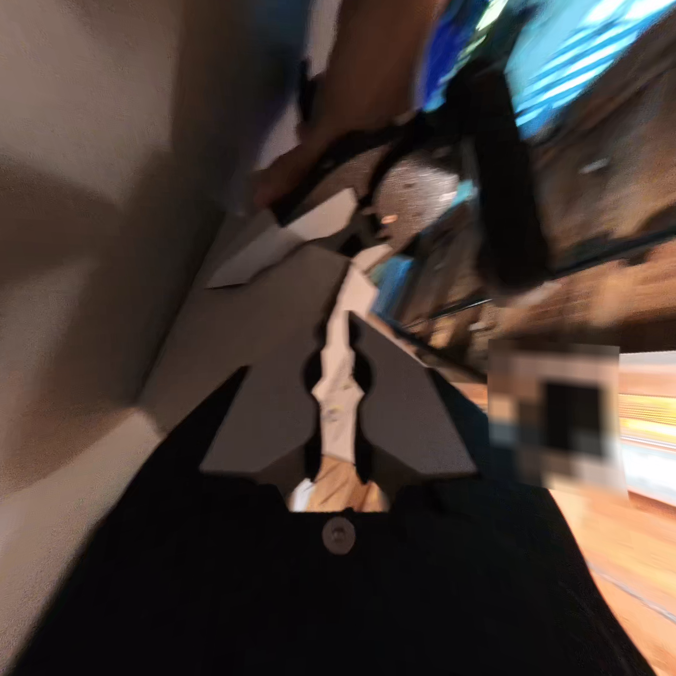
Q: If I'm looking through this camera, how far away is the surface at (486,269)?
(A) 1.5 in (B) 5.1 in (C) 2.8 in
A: (B) 5.1 in
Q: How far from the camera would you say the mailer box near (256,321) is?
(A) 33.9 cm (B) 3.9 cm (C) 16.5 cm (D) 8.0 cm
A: (C) 16.5 cm
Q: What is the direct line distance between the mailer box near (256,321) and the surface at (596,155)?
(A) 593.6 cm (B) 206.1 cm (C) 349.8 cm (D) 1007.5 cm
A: (A) 593.6 cm
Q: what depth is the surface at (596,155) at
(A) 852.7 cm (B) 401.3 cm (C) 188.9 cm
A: (B) 401.3 cm
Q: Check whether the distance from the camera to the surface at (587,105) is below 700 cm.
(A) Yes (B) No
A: (A) Yes
